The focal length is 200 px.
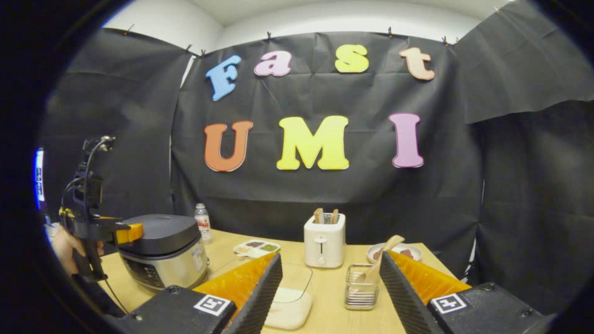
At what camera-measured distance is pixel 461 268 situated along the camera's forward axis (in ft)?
2.155

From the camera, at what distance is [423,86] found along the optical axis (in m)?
0.789

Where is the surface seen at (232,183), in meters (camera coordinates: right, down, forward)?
(-0.341, 0.096, 0.991)

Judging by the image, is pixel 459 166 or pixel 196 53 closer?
pixel 459 166

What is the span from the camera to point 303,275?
0.493 metres

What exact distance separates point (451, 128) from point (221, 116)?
123.7 cm

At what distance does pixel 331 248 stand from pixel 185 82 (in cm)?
139.8

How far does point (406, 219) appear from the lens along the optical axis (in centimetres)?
79.3

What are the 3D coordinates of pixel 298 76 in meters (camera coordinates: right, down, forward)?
(-0.008, -0.557, 0.969)

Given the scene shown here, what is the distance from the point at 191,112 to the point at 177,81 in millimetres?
308

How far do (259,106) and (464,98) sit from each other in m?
1.125

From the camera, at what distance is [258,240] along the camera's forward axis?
2.677ft

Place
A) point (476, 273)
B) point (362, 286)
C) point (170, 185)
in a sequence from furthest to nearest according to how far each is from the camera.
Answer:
point (170, 185) → point (476, 273) → point (362, 286)

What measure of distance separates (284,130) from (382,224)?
0.711m

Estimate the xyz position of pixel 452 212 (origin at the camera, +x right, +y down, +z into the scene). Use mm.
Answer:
(753, 245, 714)

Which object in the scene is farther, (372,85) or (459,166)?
(372,85)

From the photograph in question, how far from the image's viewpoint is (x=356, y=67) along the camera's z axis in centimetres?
89.6

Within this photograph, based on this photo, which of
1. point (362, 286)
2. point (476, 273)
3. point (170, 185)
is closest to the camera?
point (362, 286)

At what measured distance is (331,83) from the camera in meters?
0.930

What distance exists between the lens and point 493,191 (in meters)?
0.548

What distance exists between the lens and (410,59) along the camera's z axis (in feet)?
2.659

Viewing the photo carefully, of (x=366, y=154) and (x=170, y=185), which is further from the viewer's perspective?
(x=170, y=185)

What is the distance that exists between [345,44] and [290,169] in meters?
0.882
